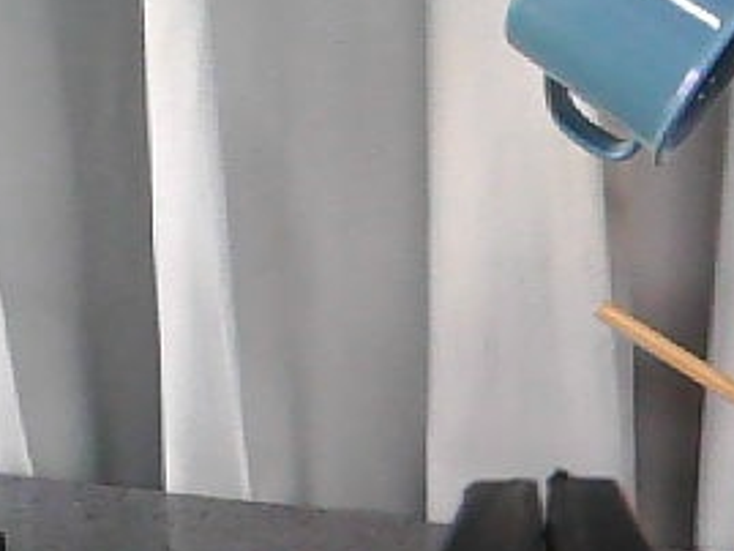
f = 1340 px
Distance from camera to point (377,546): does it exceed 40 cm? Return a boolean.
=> True
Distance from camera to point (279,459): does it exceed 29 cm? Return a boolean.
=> True
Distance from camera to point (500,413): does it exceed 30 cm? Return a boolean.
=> True
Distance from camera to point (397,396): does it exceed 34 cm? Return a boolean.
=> True
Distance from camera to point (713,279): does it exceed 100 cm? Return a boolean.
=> False
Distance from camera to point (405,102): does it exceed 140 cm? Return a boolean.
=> False
